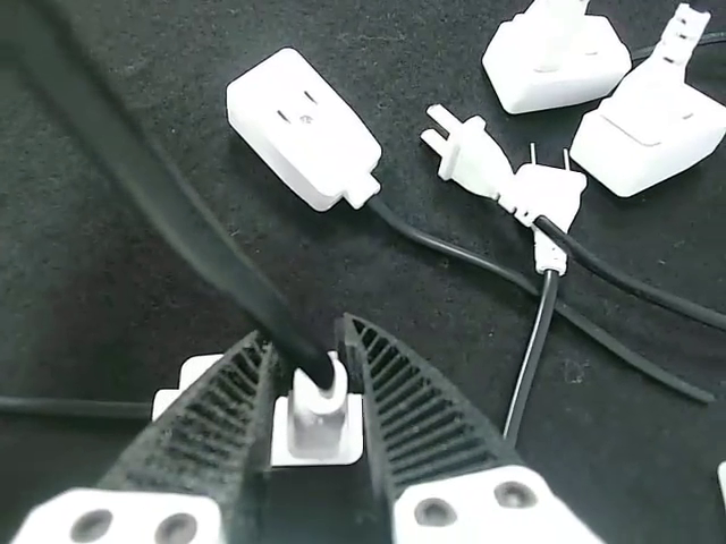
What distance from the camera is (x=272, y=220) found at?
6.95 inches

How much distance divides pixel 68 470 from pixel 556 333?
15.4 cm

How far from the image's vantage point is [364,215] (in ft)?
0.592

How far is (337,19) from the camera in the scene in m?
0.211

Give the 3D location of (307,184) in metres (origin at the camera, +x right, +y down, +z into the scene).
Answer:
(-0.016, -0.026, 0.166)

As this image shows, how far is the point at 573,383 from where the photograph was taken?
0.167 m

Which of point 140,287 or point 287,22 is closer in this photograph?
point 140,287

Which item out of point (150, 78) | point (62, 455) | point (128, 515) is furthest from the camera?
point (150, 78)

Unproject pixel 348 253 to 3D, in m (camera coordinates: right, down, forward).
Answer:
(-0.003, -0.004, 0.175)

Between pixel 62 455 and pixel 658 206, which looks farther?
pixel 658 206

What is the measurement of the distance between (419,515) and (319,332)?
9.3 centimetres

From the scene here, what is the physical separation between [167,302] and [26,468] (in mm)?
59

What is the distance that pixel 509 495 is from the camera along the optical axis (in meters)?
0.079

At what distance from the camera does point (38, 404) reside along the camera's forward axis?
0.489 ft

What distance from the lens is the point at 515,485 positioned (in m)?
0.079

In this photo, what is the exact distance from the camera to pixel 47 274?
16.2 cm

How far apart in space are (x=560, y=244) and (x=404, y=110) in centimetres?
7.7
